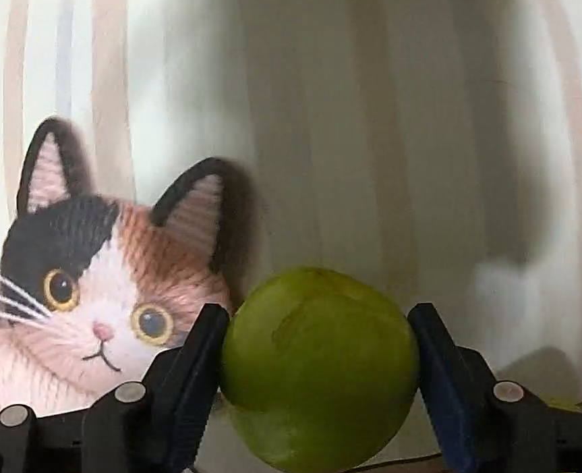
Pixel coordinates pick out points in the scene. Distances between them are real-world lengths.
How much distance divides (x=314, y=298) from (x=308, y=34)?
0.091 m

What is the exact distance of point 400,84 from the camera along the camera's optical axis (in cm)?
13.2

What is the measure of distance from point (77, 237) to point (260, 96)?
8.3cm

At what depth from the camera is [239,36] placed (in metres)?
0.130

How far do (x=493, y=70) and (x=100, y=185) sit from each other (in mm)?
150

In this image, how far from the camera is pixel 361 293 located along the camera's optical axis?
100mm

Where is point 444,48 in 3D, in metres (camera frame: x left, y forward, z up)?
(-0.055, 0.131, 0.067)

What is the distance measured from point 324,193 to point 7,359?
15.1 centimetres

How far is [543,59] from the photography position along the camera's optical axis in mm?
131

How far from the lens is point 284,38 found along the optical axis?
5.13 inches

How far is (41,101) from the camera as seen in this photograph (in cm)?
13.2

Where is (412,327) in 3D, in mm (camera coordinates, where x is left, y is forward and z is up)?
(-32, 105, -25)

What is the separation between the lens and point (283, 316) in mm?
92

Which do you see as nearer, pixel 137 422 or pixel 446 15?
pixel 137 422

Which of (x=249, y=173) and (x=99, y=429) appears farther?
(x=249, y=173)

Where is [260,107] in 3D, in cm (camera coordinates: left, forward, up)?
(1.0, 13.3, 4.3)

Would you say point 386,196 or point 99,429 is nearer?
point 99,429

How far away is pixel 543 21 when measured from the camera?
0.129 metres

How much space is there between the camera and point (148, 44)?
13.0 centimetres

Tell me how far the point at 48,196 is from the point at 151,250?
4.7 cm

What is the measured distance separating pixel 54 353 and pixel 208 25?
5.43 inches
